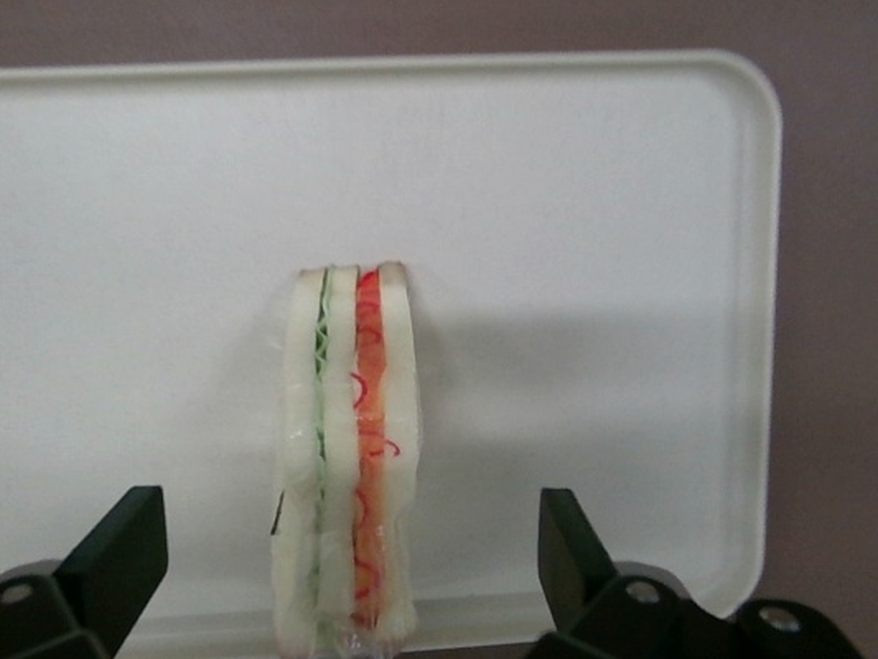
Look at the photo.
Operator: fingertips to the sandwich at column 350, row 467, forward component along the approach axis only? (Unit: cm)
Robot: About 5.9 centimeters along the axis.
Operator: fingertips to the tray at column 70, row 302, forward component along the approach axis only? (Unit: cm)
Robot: About 11.7 centimeters along the axis.
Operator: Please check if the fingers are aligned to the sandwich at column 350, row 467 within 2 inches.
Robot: Yes.
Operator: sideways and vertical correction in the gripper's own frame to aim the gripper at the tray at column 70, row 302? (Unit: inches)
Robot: It's 5.2 inches left and 1.2 inches up in the gripper's frame.
